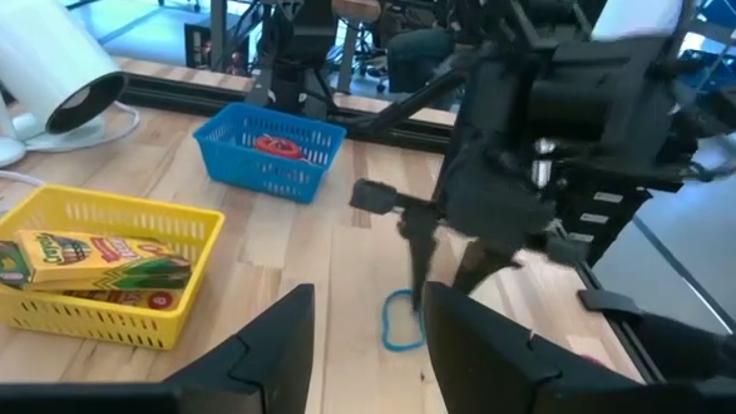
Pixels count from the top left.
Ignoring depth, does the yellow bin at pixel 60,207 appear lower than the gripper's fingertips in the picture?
no

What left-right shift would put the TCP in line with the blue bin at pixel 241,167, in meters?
0.118 m to the left

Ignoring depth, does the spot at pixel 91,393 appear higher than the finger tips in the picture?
no

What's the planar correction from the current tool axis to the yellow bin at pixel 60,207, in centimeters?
24.1 cm to the left and 4.2 cm down

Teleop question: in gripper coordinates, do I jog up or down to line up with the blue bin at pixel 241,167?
down

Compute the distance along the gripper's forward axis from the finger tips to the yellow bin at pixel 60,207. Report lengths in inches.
approximately 8.8 in

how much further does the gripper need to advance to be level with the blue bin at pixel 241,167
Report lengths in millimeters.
approximately 350 mm

